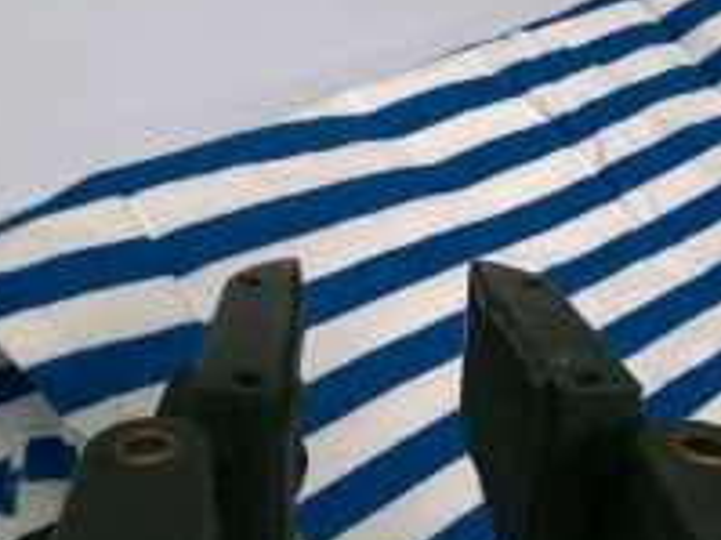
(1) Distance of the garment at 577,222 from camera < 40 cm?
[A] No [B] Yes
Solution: B
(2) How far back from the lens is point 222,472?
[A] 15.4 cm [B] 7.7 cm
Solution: B
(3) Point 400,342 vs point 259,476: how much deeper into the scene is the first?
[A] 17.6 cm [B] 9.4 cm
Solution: B
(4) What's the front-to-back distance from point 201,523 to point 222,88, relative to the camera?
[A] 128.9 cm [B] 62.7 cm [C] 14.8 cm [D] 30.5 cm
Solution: C
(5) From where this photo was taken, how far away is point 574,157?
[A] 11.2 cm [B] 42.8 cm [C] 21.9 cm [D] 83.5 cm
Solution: C
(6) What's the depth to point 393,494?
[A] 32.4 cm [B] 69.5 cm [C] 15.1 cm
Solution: C
